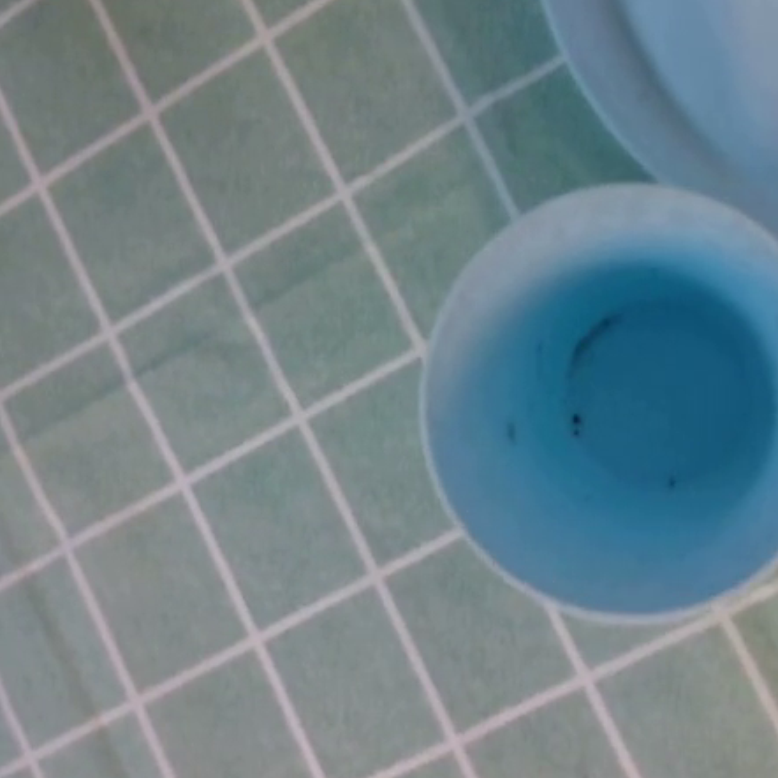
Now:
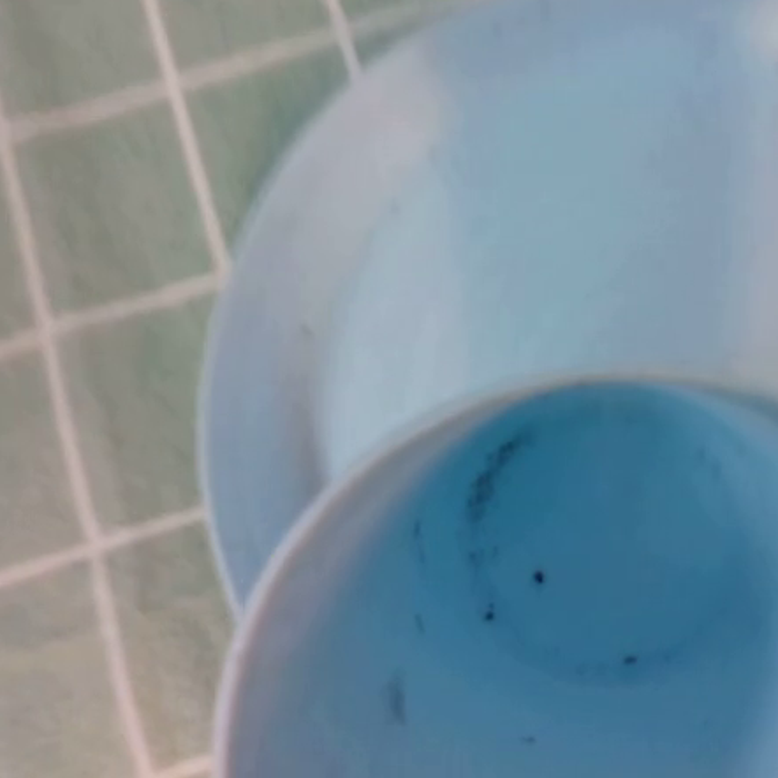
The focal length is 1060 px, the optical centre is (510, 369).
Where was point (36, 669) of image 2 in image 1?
[438, 221]
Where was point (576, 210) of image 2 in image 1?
out of view
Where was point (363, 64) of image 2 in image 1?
out of view
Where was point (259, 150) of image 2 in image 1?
out of view
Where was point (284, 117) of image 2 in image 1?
out of view
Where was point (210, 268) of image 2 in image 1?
out of view
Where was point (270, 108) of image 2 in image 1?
out of view
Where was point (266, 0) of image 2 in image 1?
out of view
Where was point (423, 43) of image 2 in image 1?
out of view
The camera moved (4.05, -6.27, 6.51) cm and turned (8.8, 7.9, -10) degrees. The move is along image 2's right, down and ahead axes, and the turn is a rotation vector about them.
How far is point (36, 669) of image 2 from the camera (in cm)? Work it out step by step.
In image 1: (438, 221)
Lens distortion: small
Corrected for the turn = (438, 221) rotated by (-8.8, -7.9, 10) degrees = (304, 360)
Parallax in y = 360 - 669 = -309 px
Pixels from centre = 360 - 369 = -9 px
Depth = (focal length · move down - pixels from centre · move ahead) / parallax = (1060 · (-6.27) - (-9) · 6.51) / (-309) = (-6646.2 - (-58.59)) / (-309) = -6587.61 / (-309) = 21.3 cm
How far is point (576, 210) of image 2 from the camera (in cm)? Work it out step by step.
In image 1: out of view, so can't triangulate
Estimated depth ≈ 22.5 cm
